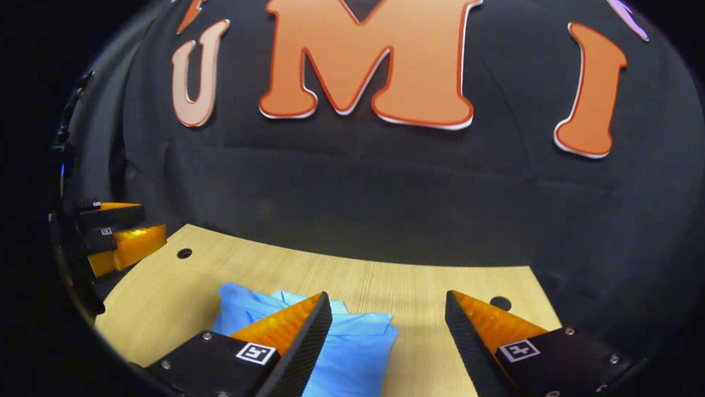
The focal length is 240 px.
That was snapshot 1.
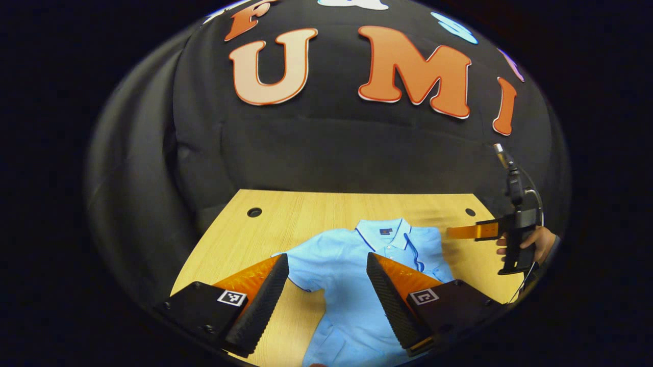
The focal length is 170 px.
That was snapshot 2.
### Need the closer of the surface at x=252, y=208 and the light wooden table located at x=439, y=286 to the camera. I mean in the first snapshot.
the light wooden table located at x=439, y=286

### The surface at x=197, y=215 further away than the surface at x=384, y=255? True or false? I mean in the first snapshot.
true

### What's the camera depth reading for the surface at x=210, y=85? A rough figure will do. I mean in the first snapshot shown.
36 centimeters

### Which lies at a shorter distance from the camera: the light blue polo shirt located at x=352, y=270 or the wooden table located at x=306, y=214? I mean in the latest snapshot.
the light blue polo shirt

